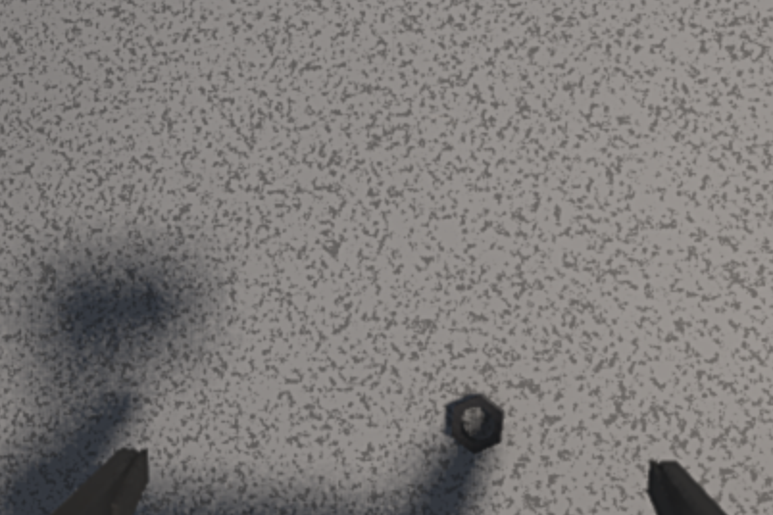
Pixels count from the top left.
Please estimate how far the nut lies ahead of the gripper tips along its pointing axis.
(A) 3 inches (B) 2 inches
A
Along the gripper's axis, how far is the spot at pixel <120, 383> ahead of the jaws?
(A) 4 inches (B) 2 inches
A
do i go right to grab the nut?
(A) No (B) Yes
B
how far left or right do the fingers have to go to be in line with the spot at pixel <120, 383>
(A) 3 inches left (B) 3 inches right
A
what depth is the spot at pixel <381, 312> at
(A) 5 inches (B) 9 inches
B
